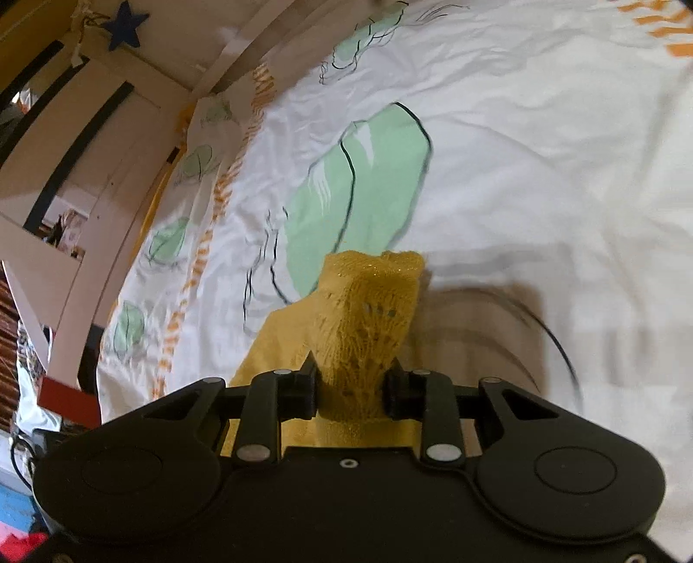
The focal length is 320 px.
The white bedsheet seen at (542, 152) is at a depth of 17 cm.
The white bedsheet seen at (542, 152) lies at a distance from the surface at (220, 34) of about 120 cm.
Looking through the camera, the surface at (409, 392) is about 10 cm away.
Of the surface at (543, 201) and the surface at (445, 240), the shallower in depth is the surface at (543, 201).
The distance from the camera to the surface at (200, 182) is 76 cm.
